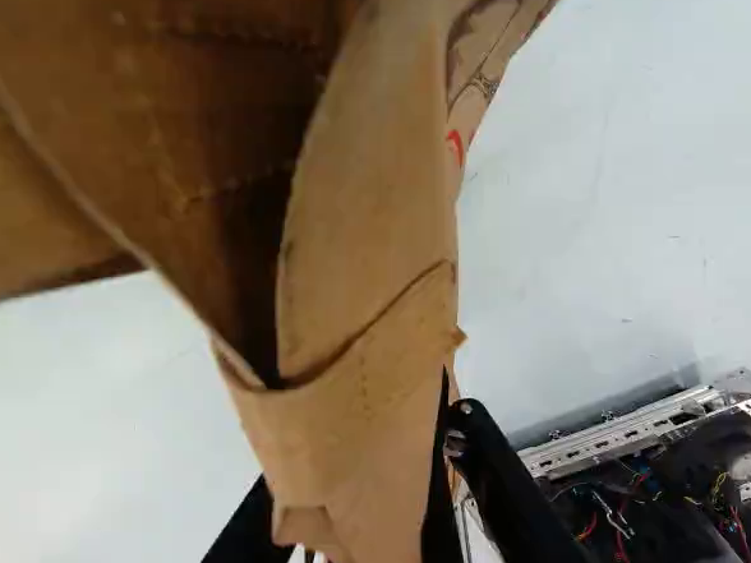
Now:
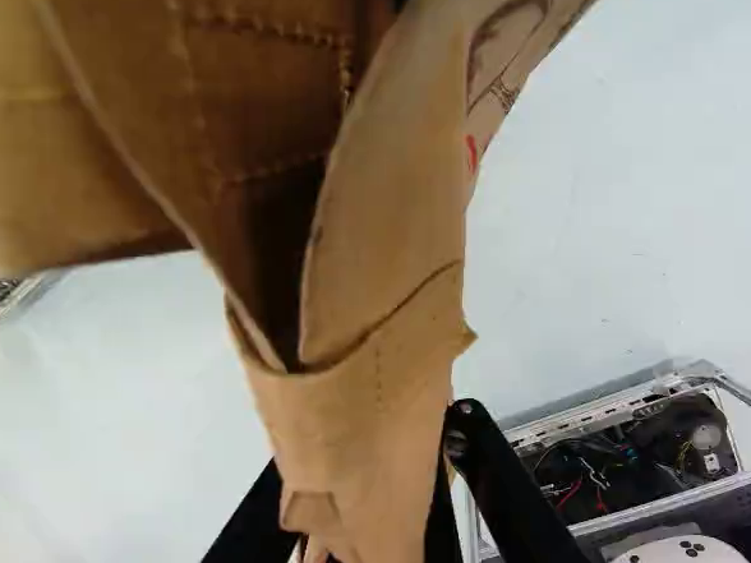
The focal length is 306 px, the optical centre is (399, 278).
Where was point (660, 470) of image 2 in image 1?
[691, 508]
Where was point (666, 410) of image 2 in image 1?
[698, 433]
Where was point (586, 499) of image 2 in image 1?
[602, 548]
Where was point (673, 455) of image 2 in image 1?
[706, 488]
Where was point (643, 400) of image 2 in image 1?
[671, 420]
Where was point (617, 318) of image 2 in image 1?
[643, 318]
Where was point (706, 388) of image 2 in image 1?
[748, 405]
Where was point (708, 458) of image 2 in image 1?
[744, 488]
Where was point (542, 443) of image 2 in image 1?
[547, 477]
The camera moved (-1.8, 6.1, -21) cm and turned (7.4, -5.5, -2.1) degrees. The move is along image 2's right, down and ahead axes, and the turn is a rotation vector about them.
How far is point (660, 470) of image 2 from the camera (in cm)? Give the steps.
In image 1: (691, 508)
Lens distortion: too large to triangulate
Estimated depth ≈ 57.8 cm
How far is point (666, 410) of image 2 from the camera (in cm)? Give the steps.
In image 1: (698, 433)
Lens distortion: too large to triangulate
Estimated depth ≈ 60.3 cm
